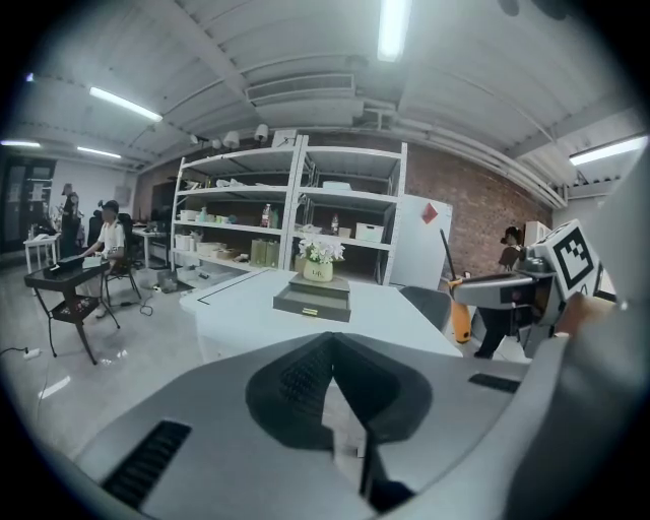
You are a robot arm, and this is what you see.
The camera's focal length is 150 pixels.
Prompt: If I'm looking through this camera, how far away is pixel [383, 223]? Answer in feet.
Response: approx. 6.0 feet

Prompt: Could you estimate how far pixel [214, 279] is from the camera? Answer in feet.
Response: approx. 5.1 feet

Prompt: depth from camera for pixel [307, 198]
Answer in feet.
Response: approx. 6.3 feet

Prompt: Given pixel [425, 212] and pixel [276, 166], return the one farther from the camera.
Response: pixel [276, 166]

Prompt: Not the pixel distance, the real one: how far is pixel [322, 204] from pixel [392, 213]? Answer in feet.
Response: approx. 3.0 feet

